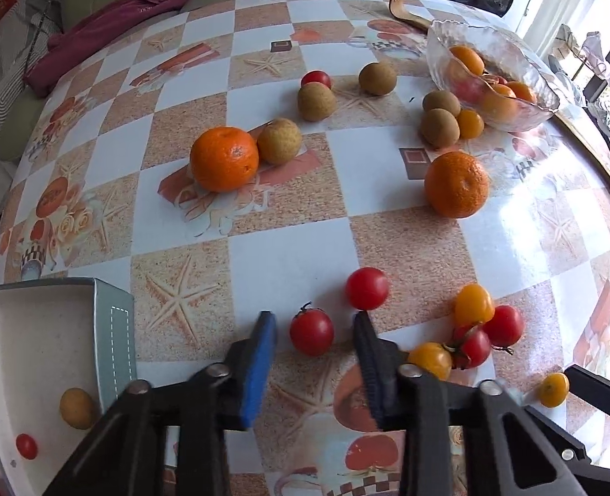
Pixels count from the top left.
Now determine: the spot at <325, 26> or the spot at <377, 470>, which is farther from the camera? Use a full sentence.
Seen from the camera, of the spot at <325, 26> and the spot at <377, 470> the further one is the spot at <325, 26>.
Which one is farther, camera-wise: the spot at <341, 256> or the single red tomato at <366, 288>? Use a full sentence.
Depth comparison of the spot at <341, 256> and the single red tomato at <366, 288>: the farther is the spot at <341, 256>.
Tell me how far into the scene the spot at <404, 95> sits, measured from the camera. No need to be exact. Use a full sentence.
In this image, the depth of the spot at <404, 95> is roughly 178 millimetres.
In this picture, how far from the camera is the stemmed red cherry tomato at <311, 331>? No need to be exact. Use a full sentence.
The distance between the lens and the stemmed red cherry tomato at <311, 331> is 110 millimetres.
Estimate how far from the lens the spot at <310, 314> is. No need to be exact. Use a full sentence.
The spot at <310, 314> appears at a camera distance of 113 millimetres.
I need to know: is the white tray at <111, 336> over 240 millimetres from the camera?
No
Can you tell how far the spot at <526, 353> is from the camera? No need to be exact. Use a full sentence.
The spot at <526, 353> lies at roughly 112 millimetres from the camera.
